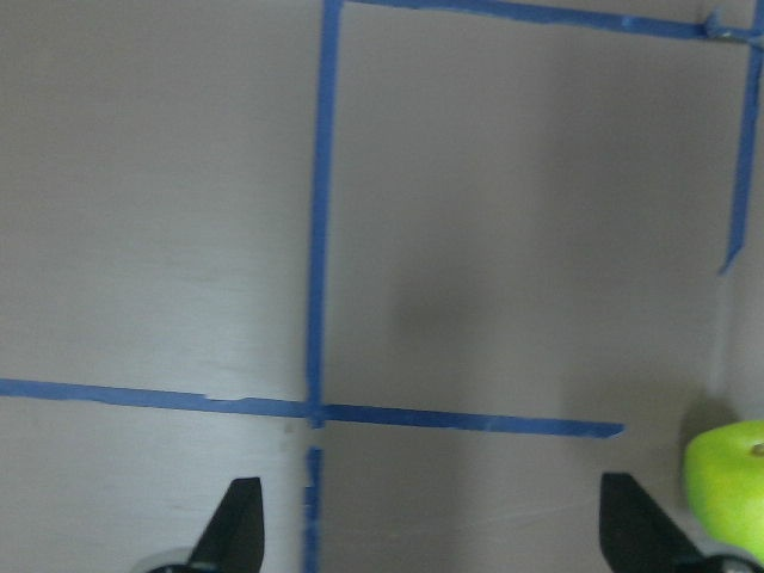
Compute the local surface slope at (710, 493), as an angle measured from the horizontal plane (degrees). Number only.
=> 77
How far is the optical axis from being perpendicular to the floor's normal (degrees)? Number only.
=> 86
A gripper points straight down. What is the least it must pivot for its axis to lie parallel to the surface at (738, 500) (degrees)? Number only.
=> 34
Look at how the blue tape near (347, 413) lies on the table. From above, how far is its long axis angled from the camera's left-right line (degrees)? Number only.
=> 4
